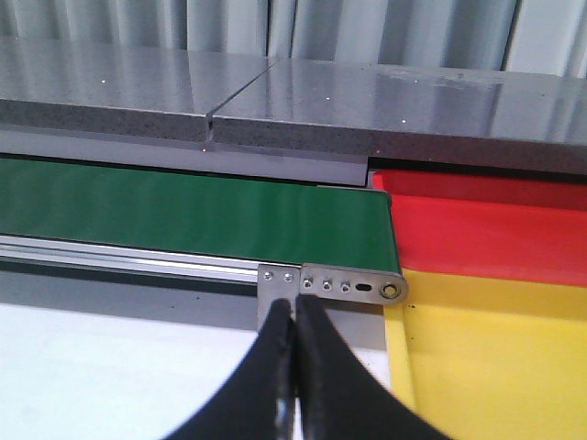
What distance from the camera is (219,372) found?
335 millimetres

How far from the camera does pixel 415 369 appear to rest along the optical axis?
0.340m

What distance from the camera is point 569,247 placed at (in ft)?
1.686

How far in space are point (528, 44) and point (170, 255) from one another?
1.083 metres

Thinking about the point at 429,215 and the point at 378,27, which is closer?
the point at 429,215

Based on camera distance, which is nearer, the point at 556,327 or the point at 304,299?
the point at 304,299

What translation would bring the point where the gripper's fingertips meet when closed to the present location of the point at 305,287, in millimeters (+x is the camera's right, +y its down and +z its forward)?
(9, 27, 225)

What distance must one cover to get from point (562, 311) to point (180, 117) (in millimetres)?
496

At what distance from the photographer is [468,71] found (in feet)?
3.587

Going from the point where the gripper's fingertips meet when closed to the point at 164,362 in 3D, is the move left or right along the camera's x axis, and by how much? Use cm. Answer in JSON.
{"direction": "left", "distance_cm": 9.8}

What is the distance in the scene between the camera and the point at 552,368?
347mm

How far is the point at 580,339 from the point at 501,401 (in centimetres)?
11.4

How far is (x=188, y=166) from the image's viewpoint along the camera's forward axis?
0.665 meters

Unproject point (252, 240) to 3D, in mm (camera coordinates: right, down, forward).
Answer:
(-31, 26, 372)

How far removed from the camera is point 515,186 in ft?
1.972

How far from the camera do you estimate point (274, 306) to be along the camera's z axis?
10.5 centimetres

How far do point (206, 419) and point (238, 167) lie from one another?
0.600 m

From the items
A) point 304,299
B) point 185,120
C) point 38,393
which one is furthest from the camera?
point 185,120

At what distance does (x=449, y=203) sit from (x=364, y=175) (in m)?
0.120

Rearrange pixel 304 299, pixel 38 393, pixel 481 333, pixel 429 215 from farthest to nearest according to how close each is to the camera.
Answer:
1. pixel 429 215
2. pixel 481 333
3. pixel 38 393
4. pixel 304 299

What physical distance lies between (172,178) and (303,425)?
0.413m

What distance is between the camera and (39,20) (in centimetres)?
127.9

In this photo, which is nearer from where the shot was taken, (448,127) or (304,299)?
(304,299)

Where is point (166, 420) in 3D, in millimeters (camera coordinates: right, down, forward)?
(-82, 138, 299)

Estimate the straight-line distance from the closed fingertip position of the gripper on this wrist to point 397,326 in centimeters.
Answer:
24.6

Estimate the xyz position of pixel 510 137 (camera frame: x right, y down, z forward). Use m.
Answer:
(0.277, -0.090, 0.575)

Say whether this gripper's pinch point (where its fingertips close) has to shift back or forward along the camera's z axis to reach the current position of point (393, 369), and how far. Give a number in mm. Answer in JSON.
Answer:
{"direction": "forward", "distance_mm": 196}
